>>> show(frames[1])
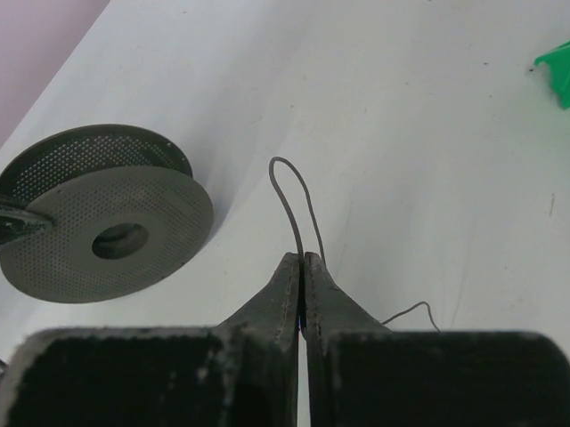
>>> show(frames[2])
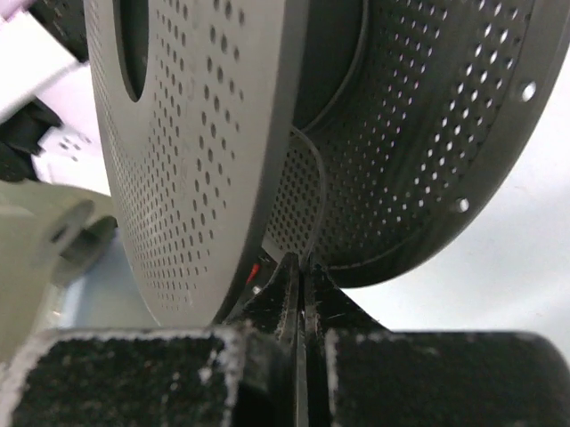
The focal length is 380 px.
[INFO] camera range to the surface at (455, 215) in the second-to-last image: 15.8 in
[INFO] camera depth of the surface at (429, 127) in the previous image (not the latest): 17.9 in
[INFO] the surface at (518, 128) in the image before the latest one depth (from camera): 16.4 in
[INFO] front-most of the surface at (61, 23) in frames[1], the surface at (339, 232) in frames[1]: the surface at (339, 232) in frames[1]
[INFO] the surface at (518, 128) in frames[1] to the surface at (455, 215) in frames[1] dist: 5.1 in
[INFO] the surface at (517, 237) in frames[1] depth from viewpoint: 14.6 in
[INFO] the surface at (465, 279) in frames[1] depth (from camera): 14.6 in
